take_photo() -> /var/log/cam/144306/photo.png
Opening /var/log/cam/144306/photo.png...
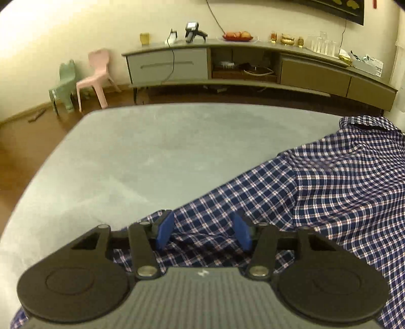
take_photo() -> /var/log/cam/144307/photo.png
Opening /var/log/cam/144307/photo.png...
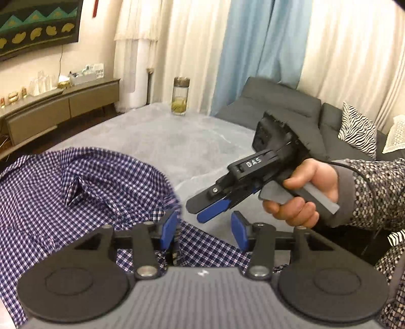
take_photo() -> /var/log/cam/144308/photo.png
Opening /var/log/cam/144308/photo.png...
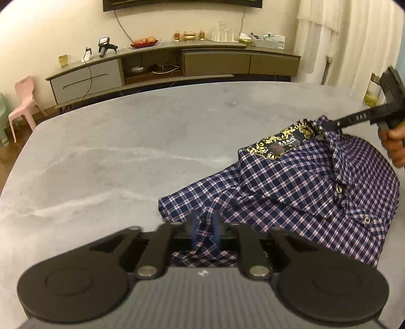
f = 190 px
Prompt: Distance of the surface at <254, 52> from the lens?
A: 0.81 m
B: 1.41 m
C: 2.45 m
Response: B

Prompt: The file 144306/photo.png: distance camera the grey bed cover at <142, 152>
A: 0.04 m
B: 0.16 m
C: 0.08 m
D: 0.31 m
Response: D

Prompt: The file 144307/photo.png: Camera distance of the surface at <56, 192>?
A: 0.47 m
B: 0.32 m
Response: B

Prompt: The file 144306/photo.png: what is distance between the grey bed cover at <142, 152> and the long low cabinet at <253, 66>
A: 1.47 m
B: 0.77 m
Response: A

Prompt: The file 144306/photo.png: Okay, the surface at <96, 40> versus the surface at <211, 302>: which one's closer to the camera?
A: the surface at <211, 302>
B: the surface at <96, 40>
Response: A

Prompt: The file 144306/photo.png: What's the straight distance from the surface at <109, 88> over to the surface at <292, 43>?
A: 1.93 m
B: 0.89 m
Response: A

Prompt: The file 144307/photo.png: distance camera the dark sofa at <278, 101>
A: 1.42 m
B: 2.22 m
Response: A

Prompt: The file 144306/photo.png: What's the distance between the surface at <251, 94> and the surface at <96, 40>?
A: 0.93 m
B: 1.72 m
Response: B

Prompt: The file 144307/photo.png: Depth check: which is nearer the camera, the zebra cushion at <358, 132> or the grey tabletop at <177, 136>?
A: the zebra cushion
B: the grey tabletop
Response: B

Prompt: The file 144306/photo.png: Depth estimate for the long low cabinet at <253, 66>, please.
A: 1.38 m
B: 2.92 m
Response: A

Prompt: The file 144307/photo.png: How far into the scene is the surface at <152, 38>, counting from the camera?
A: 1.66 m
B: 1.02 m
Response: A

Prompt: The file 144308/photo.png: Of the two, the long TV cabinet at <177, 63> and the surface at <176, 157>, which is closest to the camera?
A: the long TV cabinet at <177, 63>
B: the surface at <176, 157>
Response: B

